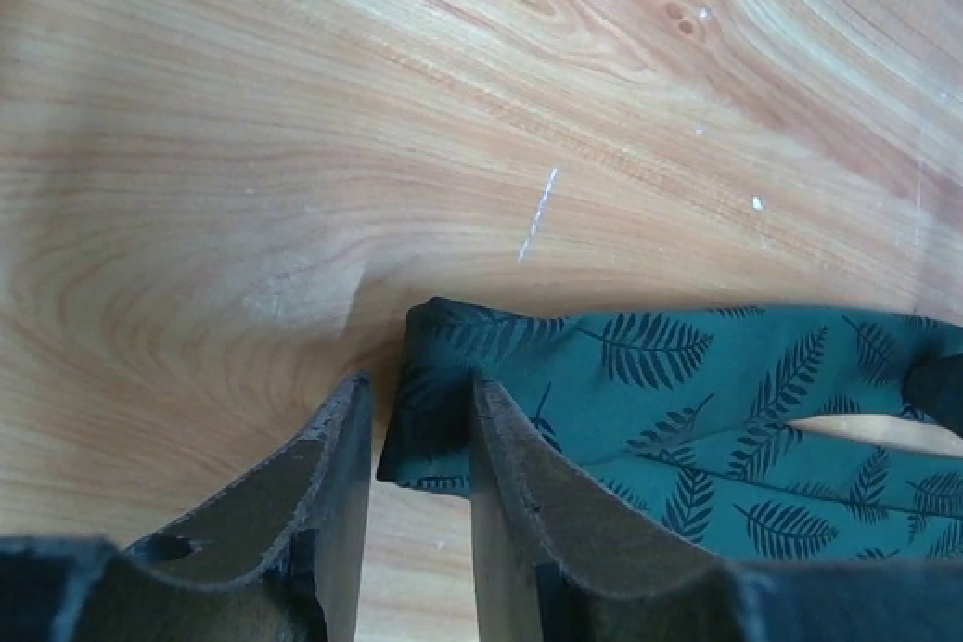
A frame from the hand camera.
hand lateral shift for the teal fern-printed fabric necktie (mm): 57 to the right
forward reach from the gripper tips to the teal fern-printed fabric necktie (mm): 23
